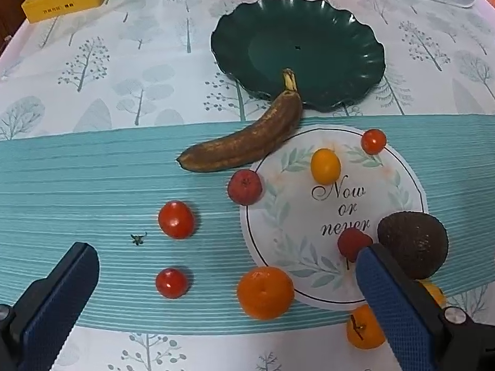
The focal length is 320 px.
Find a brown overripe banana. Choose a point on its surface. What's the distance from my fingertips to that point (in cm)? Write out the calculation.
Where the fingertips would meet: pixel (224, 240), depth: about 13.1 cm
Brown overripe banana: pixel (247, 140), depth: about 31.7 cm
Ahead = object depth - fingertip depth = 31.7 - 13.1 = 18.6 cm
Right of the fingertips: about 2.3 cm
Down from the fingertips: about -5.1 cm
Total distance = sqrt(ahead^2 + right^2 + down^2) = sqrt(18.6^2 + 2.3^2 + (-5.1)^2) = 19.4 cm
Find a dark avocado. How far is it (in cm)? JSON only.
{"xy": [414, 243], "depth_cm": 23.2}
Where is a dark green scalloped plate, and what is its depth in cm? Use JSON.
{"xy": [334, 49], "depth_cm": 42.5}
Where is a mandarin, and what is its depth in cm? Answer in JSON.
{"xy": [266, 292], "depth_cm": 23.4}
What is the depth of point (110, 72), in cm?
43.4
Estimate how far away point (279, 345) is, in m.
0.240
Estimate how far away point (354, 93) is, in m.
0.360
